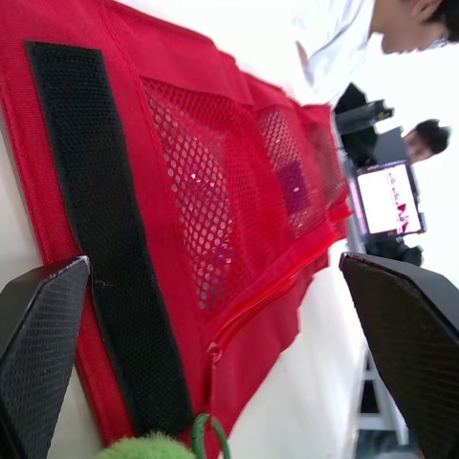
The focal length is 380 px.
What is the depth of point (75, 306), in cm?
8.5
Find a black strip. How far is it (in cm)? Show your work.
Position in the image: (98, 249)
Edge pixels: (63, 45), (160, 430)
Size in the image = sqrt((160 - 63)^2 + (430 - 45)^2) = 397 px
True size: about 11.5 cm
Distance from the camera = focal length * true size / size in the image = 380 * 11.5 / 397 = 11.0 cm
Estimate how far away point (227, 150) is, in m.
0.181
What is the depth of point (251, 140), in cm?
20.8
